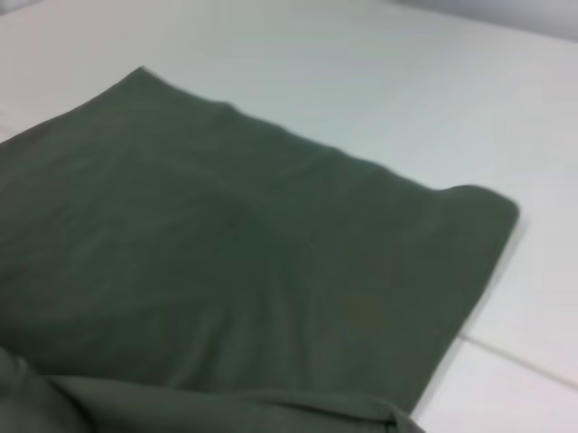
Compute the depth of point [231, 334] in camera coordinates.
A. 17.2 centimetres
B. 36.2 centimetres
B
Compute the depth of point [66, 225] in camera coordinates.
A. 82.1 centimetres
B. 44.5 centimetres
B
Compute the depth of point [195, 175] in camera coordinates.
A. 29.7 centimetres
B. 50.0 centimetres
B
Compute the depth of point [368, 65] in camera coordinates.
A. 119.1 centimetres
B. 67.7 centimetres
B
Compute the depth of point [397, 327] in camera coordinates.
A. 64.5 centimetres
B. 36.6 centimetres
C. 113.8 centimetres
B
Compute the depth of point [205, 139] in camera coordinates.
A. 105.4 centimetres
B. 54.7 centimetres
B
